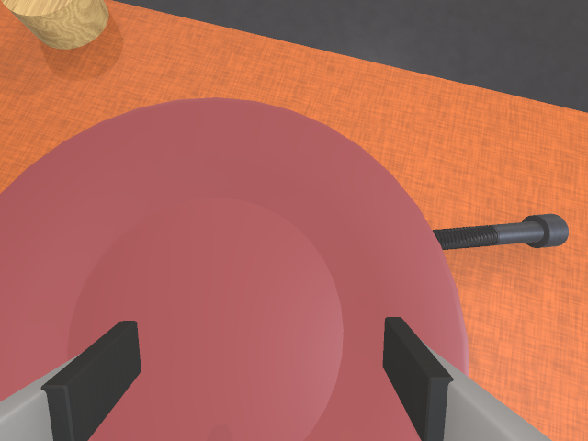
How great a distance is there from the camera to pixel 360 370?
0.137 m

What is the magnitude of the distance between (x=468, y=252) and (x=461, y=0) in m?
1.515

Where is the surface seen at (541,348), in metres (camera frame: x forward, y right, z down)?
(0.147, 0.134, 0.070)

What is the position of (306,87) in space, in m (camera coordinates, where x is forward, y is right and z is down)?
(0.186, 0.009, -0.091)

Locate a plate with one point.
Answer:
(224, 274)

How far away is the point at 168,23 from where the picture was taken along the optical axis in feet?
0.652

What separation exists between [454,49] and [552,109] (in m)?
1.203

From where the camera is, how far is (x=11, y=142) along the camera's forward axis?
0.576 feet

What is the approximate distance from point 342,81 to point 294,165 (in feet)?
0.259

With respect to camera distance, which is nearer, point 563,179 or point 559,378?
point 559,378

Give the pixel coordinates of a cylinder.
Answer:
[62,20]

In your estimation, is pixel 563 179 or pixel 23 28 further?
pixel 23 28

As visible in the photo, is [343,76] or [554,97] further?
[554,97]

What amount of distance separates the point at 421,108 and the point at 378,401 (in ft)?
0.579

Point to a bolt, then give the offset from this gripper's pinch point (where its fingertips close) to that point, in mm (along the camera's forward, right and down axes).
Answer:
(507, 233), offset (38, 128, -43)

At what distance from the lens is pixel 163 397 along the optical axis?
137 millimetres

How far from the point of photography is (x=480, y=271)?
0.156 m

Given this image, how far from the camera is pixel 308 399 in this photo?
0.137 metres

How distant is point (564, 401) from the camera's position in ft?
0.461

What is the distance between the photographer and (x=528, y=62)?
1081 millimetres
